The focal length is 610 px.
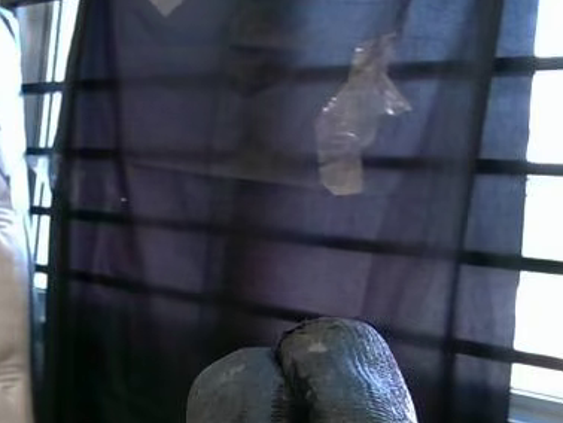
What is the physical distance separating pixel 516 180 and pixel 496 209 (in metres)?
0.038

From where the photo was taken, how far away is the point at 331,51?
771 millimetres

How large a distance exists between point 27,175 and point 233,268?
0.411 meters

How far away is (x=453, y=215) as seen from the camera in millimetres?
688

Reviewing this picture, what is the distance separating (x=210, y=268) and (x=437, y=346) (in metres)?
0.312

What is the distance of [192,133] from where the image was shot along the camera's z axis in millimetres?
847

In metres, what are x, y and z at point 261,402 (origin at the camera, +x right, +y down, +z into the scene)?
(-0.002, 0.023, 0.072)

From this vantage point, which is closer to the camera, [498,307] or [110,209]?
[498,307]

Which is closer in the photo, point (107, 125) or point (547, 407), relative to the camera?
point (547, 407)

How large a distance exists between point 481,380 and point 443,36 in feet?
1.259

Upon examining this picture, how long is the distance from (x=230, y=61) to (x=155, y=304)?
34.9 cm

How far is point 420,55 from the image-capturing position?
729 millimetres

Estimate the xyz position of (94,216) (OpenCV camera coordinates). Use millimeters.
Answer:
(-291, 8, 920)

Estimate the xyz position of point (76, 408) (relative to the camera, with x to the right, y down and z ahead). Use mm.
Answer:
(-317, 305, 890)

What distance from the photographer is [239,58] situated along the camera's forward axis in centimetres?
81.7

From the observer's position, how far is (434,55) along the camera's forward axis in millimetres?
724

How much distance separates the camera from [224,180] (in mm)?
819

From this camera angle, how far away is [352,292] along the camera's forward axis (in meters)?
0.714

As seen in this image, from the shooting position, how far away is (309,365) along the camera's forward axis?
7.6 centimetres

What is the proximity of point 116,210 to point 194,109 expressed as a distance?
0.641 ft
